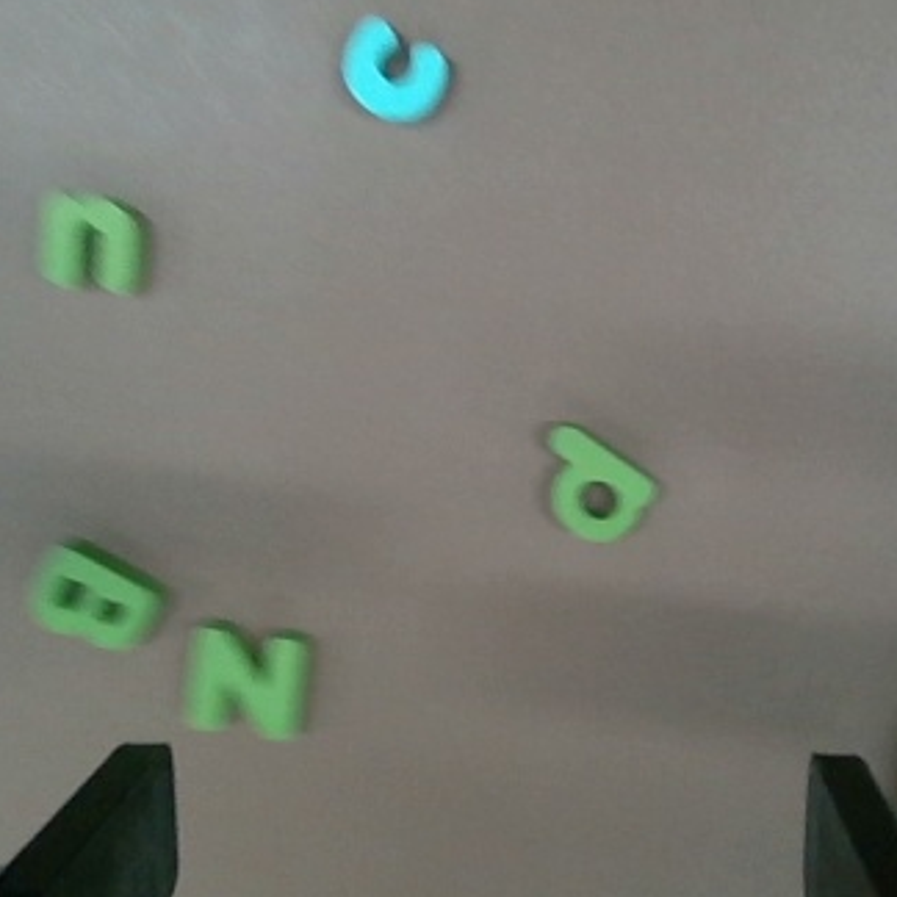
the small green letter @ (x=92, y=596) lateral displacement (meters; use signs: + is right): -0.121
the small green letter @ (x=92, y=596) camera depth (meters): 0.299
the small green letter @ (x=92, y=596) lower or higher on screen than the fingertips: higher
